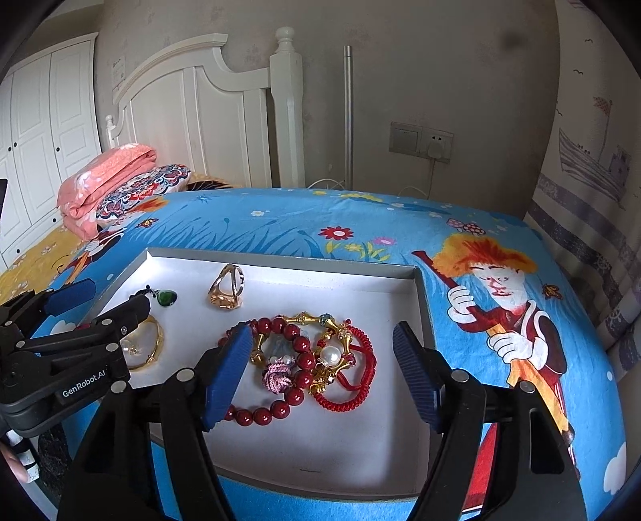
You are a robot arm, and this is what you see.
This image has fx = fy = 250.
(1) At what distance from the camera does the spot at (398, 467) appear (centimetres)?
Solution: Looks like 10.4 cm.
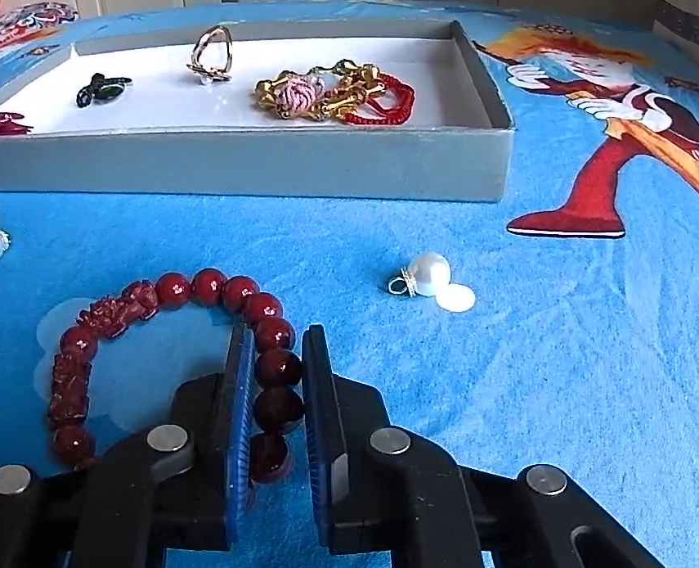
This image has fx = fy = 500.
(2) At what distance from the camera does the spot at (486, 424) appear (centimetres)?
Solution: Looks like 12.7 cm.
